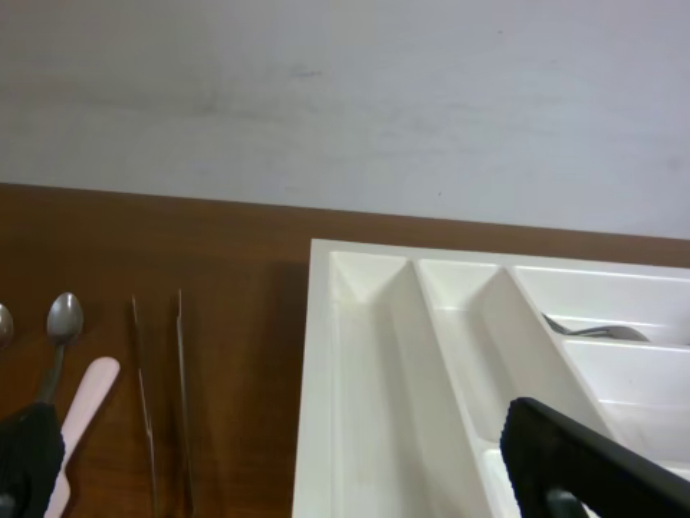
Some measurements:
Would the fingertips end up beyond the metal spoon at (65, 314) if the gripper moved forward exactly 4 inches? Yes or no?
No

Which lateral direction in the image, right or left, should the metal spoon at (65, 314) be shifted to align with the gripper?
right

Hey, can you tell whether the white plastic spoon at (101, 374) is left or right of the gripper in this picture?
left

